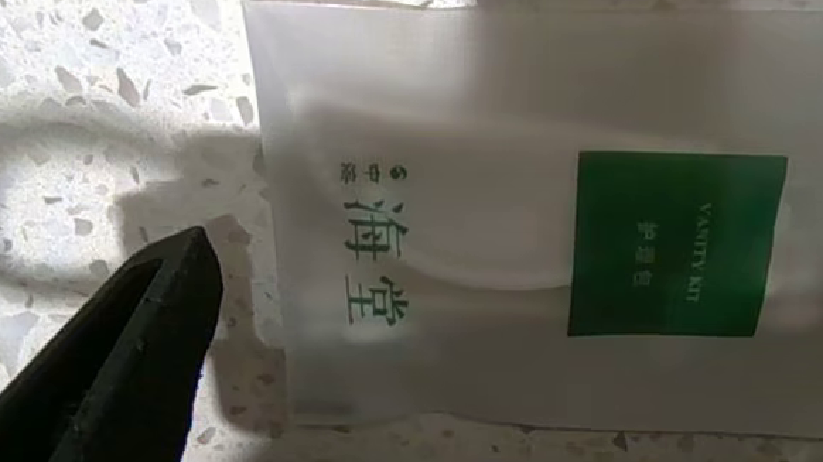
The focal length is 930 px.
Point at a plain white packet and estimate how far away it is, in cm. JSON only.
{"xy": [437, 110], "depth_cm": 12.5}
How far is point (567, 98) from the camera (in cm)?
12.5
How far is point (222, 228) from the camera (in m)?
0.14
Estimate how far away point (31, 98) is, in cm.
13.1
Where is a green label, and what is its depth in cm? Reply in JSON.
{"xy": [676, 206], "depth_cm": 13.2}
